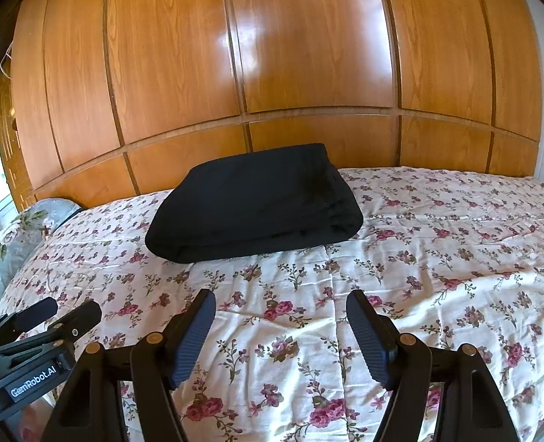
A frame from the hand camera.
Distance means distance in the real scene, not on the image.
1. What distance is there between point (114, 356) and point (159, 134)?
approximately 623 millimetres
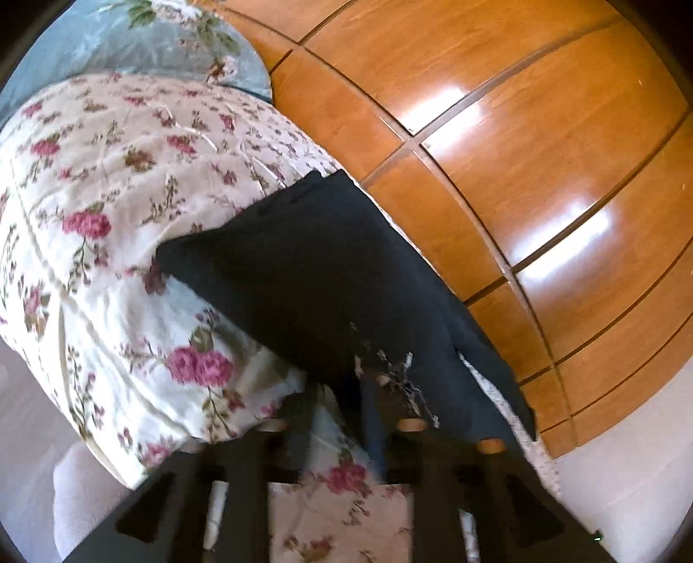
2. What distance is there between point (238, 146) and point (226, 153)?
approximately 41 millimetres
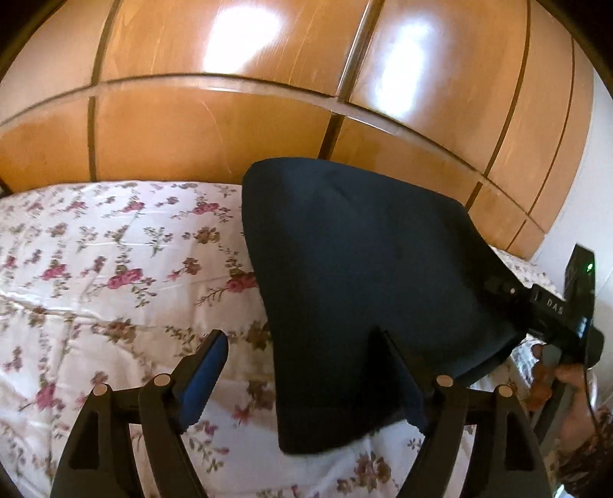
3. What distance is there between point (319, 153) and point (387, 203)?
approximately 189 millimetres
